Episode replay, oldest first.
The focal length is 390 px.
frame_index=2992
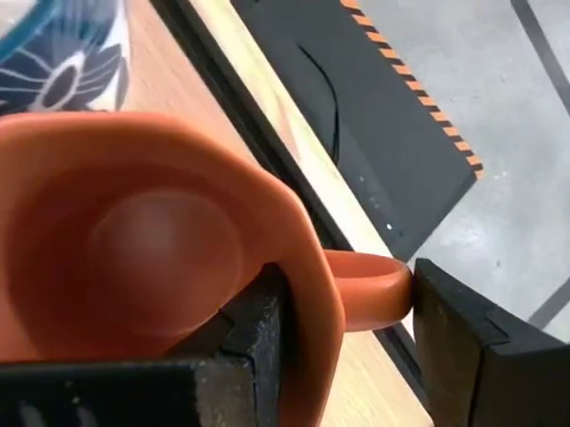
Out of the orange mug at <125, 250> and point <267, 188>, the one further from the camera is the orange mug at <125, 250>.
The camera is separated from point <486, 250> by 125.1 cm.
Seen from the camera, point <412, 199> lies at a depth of 116.3 cm.
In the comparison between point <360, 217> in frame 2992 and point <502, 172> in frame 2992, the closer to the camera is point <360, 217> in frame 2992.
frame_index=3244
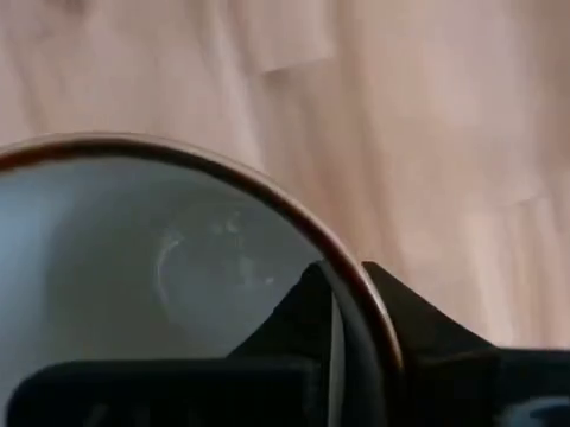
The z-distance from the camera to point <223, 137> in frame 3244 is 17.8 cm.
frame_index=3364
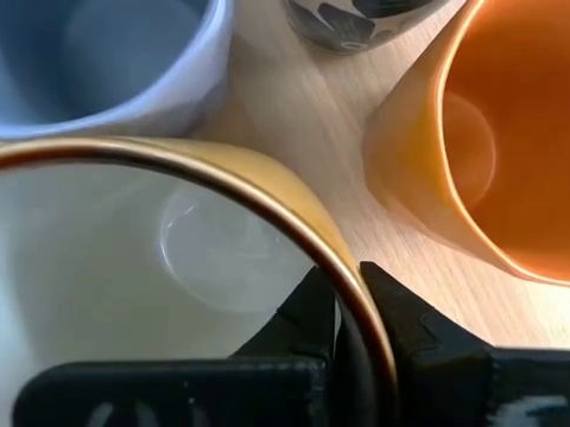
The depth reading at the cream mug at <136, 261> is 14.7 cm.
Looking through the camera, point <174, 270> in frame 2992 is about 12.1 cm away.
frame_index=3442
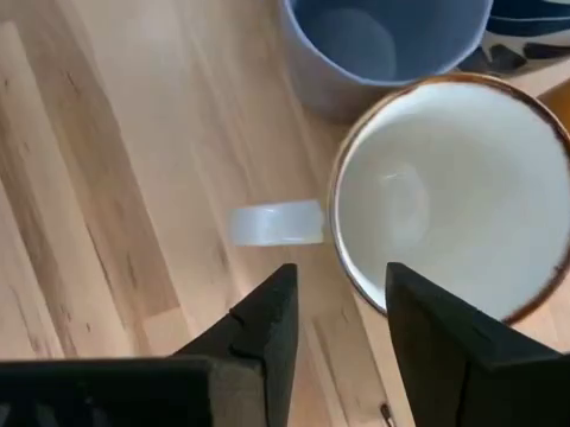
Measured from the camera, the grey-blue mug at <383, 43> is 24.3 cm away.
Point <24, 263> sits 28.3 cm from the camera.
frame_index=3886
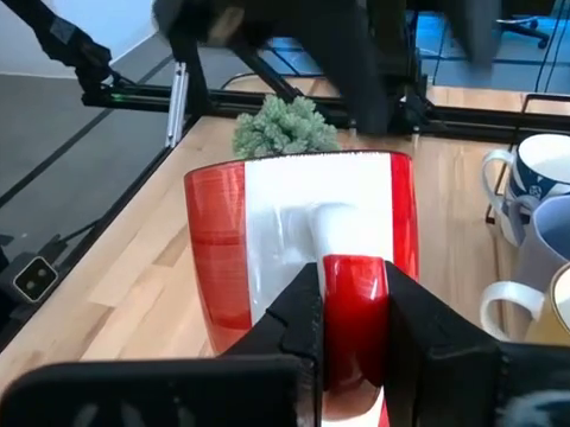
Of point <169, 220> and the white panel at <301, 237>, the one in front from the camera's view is the white panel at <301, 237>.
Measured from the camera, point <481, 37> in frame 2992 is 128.4 cm away.
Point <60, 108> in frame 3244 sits 17.6 cm from the camera.
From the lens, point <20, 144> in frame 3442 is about 28.2 cm away.
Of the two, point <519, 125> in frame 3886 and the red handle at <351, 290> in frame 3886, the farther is point <519, 125> in frame 3886.
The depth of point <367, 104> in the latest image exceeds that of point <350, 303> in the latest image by 5.2 cm.
